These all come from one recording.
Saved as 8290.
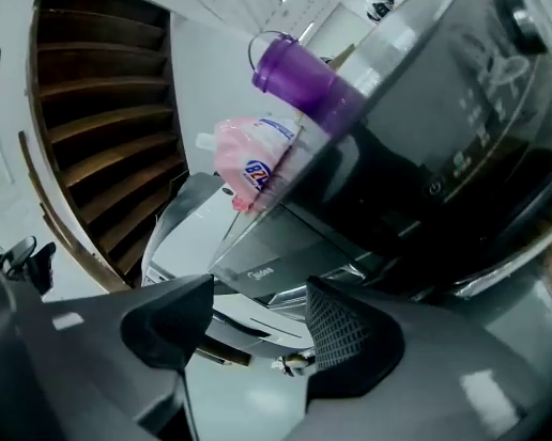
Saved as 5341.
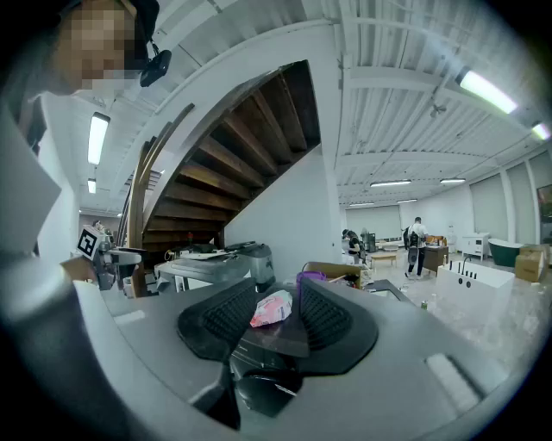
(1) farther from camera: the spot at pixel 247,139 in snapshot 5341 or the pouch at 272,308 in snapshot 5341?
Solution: spot at pixel 247,139 in snapshot 5341
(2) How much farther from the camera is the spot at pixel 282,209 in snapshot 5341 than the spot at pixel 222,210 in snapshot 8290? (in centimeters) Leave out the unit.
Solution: 132
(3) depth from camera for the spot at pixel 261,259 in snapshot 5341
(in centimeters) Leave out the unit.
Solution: 139
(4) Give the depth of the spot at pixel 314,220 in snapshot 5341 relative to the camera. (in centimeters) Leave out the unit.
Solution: 173
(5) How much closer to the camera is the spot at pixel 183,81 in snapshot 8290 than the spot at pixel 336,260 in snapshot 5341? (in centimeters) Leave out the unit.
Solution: 76
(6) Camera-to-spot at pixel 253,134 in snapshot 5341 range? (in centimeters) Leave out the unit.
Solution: 116
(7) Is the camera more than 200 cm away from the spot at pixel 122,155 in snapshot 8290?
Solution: Nope.
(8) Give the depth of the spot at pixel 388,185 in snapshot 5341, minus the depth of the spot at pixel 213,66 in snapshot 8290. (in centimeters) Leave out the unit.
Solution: 177
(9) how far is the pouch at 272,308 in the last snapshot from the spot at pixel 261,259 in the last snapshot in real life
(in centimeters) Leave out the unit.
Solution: 90
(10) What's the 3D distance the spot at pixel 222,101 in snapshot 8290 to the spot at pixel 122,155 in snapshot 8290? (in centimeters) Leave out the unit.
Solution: 98
